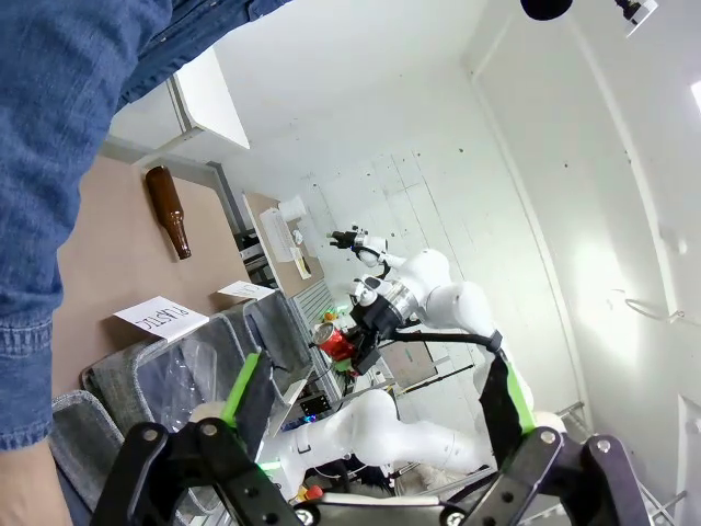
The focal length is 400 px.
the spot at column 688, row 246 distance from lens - 1.47 m
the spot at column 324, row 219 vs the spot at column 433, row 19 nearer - the spot at column 433, row 19
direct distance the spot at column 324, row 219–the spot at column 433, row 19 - 1.98 m
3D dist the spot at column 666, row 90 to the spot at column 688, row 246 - 0.78 m
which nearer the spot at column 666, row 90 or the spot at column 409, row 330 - the spot at column 409, row 330
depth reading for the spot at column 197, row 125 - 1.17 m
